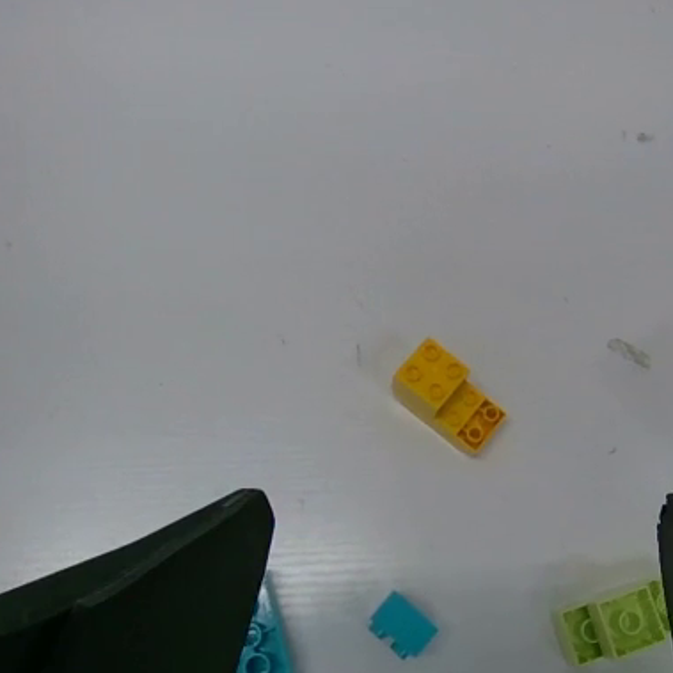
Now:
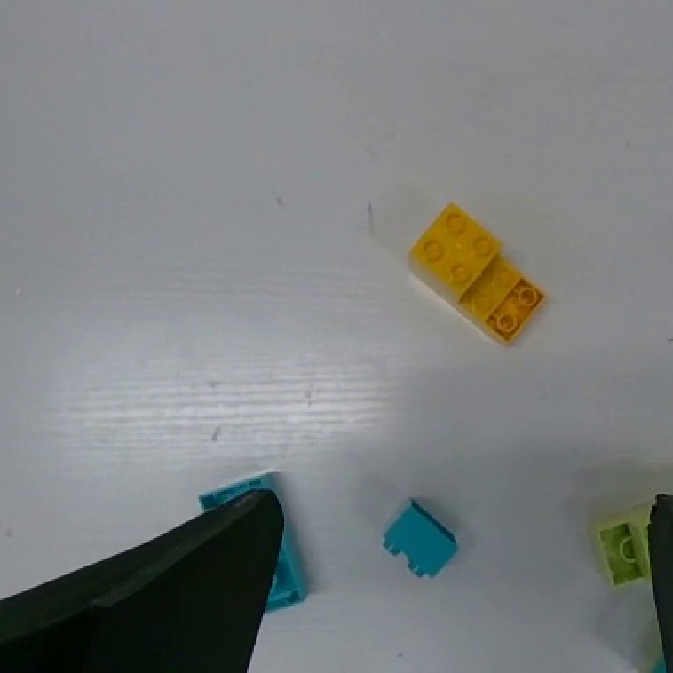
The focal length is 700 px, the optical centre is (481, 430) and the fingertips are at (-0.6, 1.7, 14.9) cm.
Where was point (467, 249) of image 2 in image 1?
[441, 372]
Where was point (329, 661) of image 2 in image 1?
out of view
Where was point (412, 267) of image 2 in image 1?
[395, 389]
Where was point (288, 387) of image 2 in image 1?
[283, 495]
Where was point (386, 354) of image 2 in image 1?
[371, 466]
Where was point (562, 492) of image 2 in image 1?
[527, 583]
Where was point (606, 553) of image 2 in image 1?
[570, 636]
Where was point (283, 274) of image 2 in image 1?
[283, 400]
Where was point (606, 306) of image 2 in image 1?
[555, 424]
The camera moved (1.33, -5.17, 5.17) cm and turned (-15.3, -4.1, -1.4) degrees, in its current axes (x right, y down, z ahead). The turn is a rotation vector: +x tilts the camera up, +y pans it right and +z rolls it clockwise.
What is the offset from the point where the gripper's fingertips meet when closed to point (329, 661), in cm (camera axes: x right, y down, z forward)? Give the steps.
Match in image 1: out of view, so can't triangulate
Depth by eye ≈ 35.5 cm
Right of the camera = (x - centre x) × depth / focal length = (329 - 481) × 35.5 / 700 = -7.7 cm
Down from the camera = (y - centre y) × depth / focal length = (661 - 430) × 35.5 / 700 = 11.7 cm
Offset = (right, down, depth) - fingertips = (-7.7, 11.7, 35.5) - (-0.6, 1.7, 14.9) = (-7.1, 10.0, 20.6) cm
Is that point where the fingertips would close? no
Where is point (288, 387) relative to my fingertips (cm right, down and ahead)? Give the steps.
Match in image 1: (283, 495)
Lens distortion: small
Without the rotation = (283, 495) rotated by (15.3, 4.1, 1.4) degrees = (335, 303)
Parallax in y = 303 - 387 = -84 px
Pixels from centre = 303 - 430 = -127 px
Depth = (focal length × move down - pixels from centre × move ahead) / parallax = (700 × (-5.17) - (-127) × 5.17) / (-84) = (-3619 - (-656.59)) / (-84) = -2962.41 / (-84) = 35.3 cm
Right of the camera = (x - centre x) × depth / focal length = (288 - 481) × 35.3 / 700 = -9.7 cm
Down from the camera = (y - centre y) × depth / focal length = (387 - 430) × 35.3 / 700 = -2.2 cm
Offset = (right, down, depth) - fingertips = (-9.7, -2.2, 35.3) - (-0.6, 1.7, 14.9) = (-9.1, -3.9, 20.4) cm
Is that point where the fingertips would close? no
